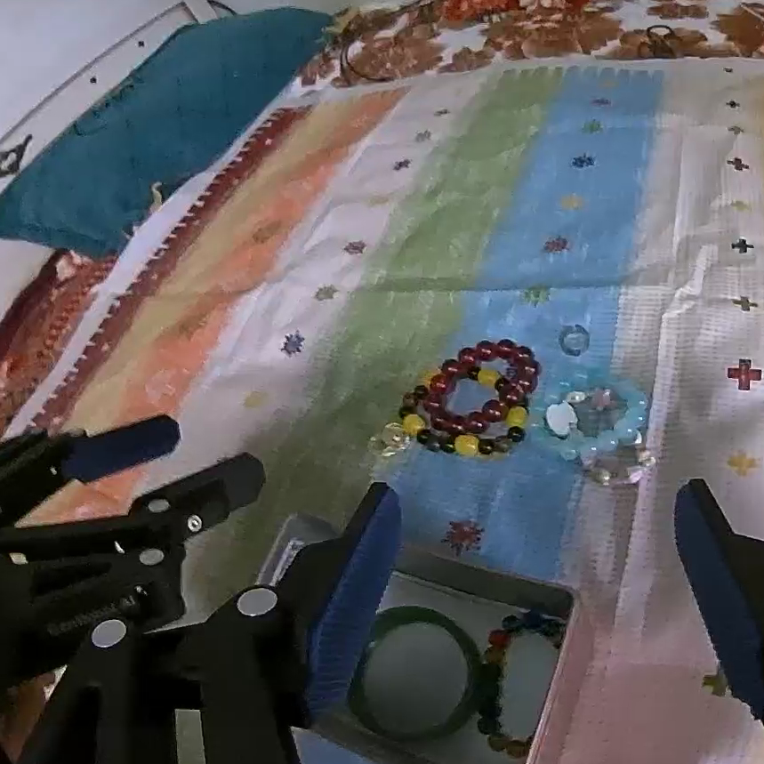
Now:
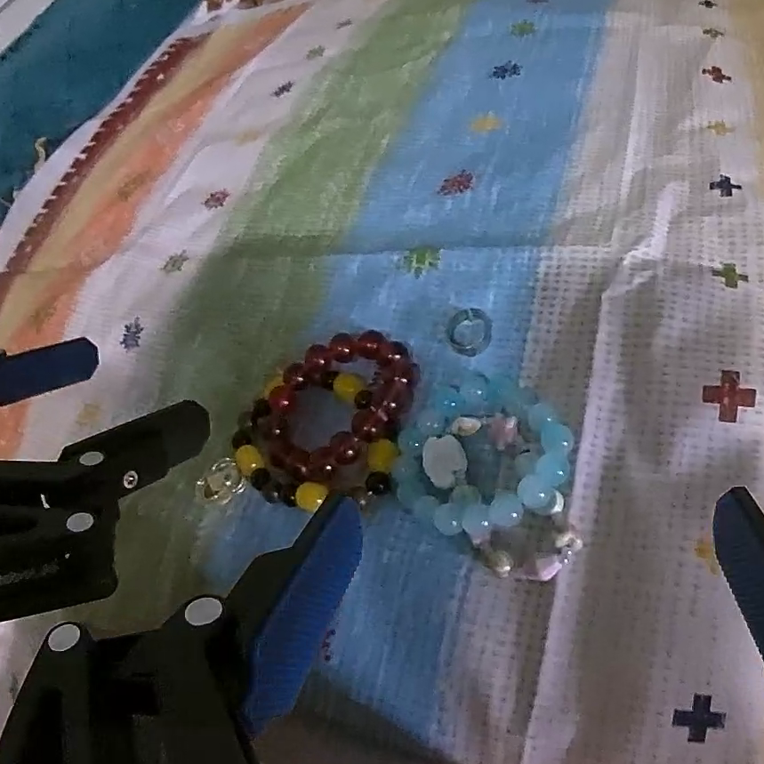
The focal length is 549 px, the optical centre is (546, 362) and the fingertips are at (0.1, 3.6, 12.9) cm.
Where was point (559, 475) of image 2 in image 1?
[639, 421]
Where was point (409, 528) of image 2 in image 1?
[539, 460]
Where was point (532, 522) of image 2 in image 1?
[622, 452]
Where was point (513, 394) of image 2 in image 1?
[606, 377]
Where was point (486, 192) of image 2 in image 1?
[578, 251]
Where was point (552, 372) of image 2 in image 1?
[632, 364]
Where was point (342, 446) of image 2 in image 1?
[491, 409]
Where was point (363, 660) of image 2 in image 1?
[505, 547]
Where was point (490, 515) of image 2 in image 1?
[596, 446]
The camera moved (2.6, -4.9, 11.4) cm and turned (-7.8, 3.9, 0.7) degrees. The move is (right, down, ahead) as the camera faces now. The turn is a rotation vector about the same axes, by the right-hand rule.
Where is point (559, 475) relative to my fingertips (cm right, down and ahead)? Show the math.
Match in image 1: (639, 421)
Lens distortion: small
Corrected for the turn = (639, 421) rotated by (7.8, -3.9, -0.7) degrees = (601, 345)
Disparity in y = 345 − 475 = -130 px
Pixels from centre = 345 − 362 = -17 px
Depth = (focal length × move down − pixels from centre × move ahead) ÷ disparity = (549 × (-4.9) − (-17) × 11.4) ÷ (-130) = (-2690.1 − (-193.8)) ÷ (-130) = -2496.3 ÷ (-130) = 19.2 cm
Right of the camera = (x − centre x) × depth ÷ focal length = (559 − 546) × 19.2 ÷ 549 = 0.5 cm
Down from the camera = (y − centre y) × depth ÷ focal length = (475 − 362) × 19.2 ÷ 549 = 4.0 cm
Offset = (right, down, depth) − fingertips = (0.5, 4.0, 19.2) − (0.1, 3.6, 12.9) = (0.4, 0.4, 6.3) cm
Between the fingers? no
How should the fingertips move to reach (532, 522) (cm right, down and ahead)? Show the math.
Match in image 1: (622, 452)
Lens distortion: small
Corrected for the turn = (622, 452) rotated by (7.8, -3.9, -0.7) degrees = (584, 375)
Disparity in y = 375 − 522 = -147 px
Pixels from centre = 375 − 362 = 13 px
Depth = (focal length × move down − pixels from centre × move ahead) ÷ disparity = (549 × (-4.9) − 13 × 11.4) ÷ (-147) = (-2690.1 − 148.2) ÷ (-147) = -2838.3 ÷ (-147) = 19.3 cm
Right of the camera ≈ -0.5 cm
Down from the camera ≈ 5.8 cm
Offset = (right, down, depth) − fingertips = (-0.5, 5.8, 19.3) − (0.1, 3.6, 12.9) = (-0.6, 2.2, 6.4) cm
Between the fingers? no
